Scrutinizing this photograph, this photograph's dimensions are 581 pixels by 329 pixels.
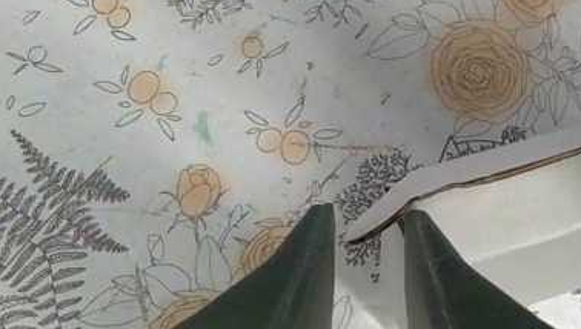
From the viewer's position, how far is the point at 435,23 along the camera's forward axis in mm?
256

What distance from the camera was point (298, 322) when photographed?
8.7 centimetres

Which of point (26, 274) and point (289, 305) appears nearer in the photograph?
point (289, 305)

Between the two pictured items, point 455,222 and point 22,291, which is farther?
point 22,291

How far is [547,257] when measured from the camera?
16.3 centimetres

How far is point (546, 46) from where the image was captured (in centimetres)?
25.2

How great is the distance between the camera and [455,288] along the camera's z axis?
3.76 inches

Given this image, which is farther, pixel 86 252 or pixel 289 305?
pixel 86 252

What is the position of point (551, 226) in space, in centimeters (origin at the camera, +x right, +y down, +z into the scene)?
(6.3, 1.5, 15.3)

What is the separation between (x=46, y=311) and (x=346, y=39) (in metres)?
0.15

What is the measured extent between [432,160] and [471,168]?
94 millimetres

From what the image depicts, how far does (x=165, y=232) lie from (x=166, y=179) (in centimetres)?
2.0

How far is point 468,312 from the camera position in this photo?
8.6 cm

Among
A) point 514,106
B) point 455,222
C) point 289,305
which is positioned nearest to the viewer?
point 289,305

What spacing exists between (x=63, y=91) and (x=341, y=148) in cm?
10.6

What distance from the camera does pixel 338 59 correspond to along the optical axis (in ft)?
0.84

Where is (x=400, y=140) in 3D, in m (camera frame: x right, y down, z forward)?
(0.043, -0.009, 0.250)

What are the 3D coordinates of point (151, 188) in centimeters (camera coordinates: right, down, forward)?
(-5.0, 0.8, 25.3)

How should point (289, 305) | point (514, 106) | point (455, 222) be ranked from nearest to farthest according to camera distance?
point (289, 305), point (455, 222), point (514, 106)

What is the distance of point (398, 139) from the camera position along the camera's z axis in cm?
25.1

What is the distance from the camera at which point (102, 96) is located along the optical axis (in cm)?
25.8

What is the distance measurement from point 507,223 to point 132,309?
148 mm

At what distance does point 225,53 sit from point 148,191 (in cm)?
5.9
